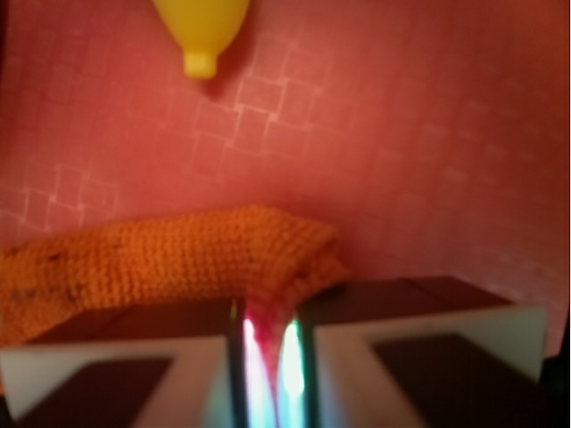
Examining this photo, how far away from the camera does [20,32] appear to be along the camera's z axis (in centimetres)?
7.3

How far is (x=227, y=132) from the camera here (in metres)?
0.076

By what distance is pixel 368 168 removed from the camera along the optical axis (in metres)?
0.077

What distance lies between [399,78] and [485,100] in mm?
25

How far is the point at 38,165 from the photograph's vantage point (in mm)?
78

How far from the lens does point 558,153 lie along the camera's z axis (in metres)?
0.076

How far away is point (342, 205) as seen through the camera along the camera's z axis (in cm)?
7.9

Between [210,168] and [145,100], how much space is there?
2.4 cm

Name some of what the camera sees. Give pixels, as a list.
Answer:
- cloth [169, 259]

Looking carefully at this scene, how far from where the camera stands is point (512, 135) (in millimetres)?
76

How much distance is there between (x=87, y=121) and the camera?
76 mm

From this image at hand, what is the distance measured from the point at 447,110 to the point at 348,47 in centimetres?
3.1

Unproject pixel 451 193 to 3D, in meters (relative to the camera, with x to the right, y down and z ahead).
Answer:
(0.049, -0.007, 0.078)

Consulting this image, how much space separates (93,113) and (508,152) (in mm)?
114

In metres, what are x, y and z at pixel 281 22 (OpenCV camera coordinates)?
(0.003, -0.049, 0.072)
